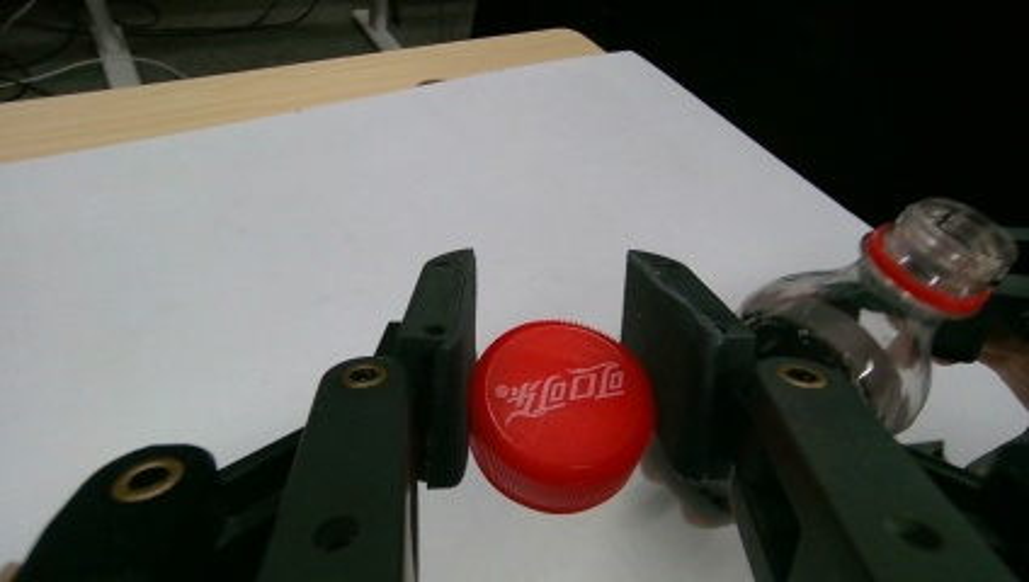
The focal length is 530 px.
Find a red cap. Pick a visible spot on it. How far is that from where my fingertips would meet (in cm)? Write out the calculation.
Where the fingertips would meet: at (562, 321), depth ≈ 11.2 cm
Red cap: at (559, 413), depth ≈ 8.6 cm
Forward = object depth - fingertip depth = 8.6 - 11.2 = -2.6 cm
Right of the fingertips ≈ -0.3 cm
Down from the fingertips ≈ 1.4 cm
Total distance = √(forward² + right² + down²) = √((-2.6)² + (-0.3)² + 1.4²) = 3.0 cm
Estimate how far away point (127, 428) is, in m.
0.236
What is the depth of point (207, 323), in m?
0.277
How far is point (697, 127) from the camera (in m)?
0.533
